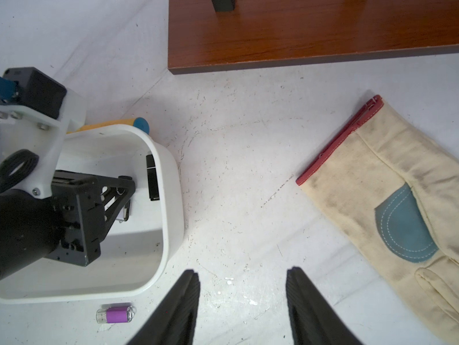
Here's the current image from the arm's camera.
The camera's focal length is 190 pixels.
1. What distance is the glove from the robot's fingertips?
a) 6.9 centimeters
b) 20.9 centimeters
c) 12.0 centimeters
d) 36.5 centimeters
b
